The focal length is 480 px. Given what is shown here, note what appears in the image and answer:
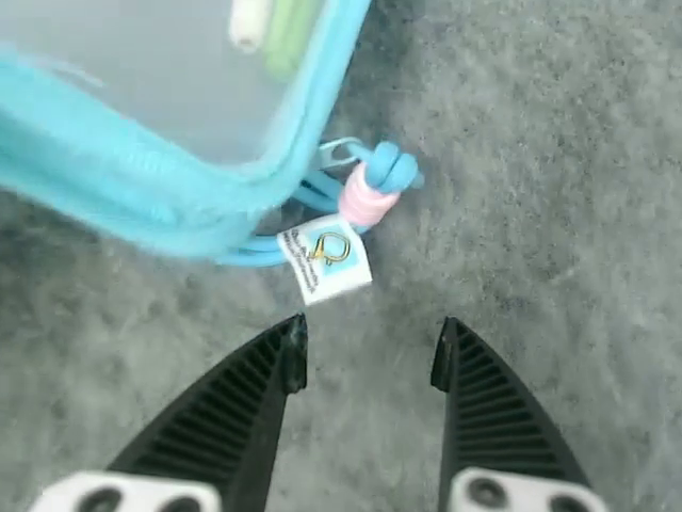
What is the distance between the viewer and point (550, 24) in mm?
201

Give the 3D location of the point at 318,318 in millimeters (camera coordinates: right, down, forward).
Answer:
(-13, 24, 184)

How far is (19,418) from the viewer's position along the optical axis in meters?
0.168

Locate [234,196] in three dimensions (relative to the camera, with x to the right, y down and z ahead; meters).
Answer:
(-0.027, -0.014, 0.111)

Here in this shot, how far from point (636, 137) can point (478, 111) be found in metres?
0.071

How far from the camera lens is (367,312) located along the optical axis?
18.7cm

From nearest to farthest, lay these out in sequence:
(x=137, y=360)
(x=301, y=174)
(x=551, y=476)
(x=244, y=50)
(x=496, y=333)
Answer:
(x=551, y=476)
(x=301, y=174)
(x=244, y=50)
(x=137, y=360)
(x=496, y=333)

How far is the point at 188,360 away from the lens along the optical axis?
176 mm

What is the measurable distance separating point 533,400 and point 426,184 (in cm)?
11.1

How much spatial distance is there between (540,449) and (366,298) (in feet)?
0.351

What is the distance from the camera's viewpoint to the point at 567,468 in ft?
0.265

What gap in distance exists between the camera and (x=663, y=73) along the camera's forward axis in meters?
0.209

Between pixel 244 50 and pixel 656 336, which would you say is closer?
pixel 244 50

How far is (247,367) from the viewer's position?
0.351 ft

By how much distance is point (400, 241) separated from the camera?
0.190m

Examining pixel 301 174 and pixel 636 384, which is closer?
pixel 301 174

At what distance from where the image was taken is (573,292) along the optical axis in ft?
0.659

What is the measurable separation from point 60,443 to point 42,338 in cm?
3.7

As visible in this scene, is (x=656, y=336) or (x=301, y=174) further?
(x=656, y=336)

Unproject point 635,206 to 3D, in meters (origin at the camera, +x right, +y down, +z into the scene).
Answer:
(0.121, -0.021, 0.206)

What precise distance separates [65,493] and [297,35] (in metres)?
0.128

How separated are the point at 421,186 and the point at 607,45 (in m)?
0.103

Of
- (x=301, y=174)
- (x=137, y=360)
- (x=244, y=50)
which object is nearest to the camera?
(x=301, y=174)
